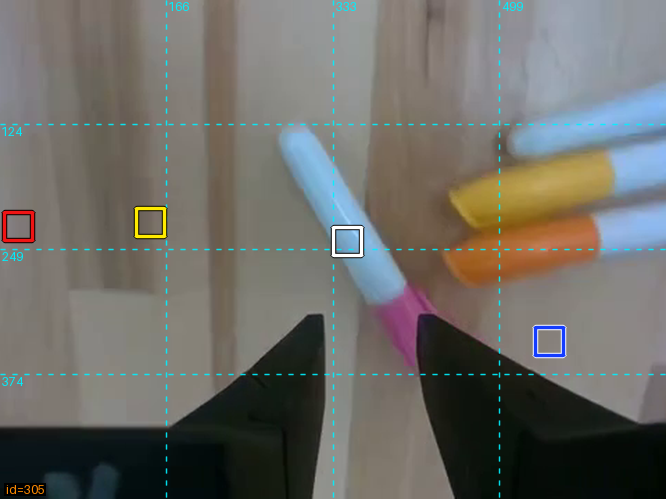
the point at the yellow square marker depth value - 13.0 cm.
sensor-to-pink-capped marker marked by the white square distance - 12.1 cm.
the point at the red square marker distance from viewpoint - 13.2 cm.
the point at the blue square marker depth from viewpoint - 13.6 cm.
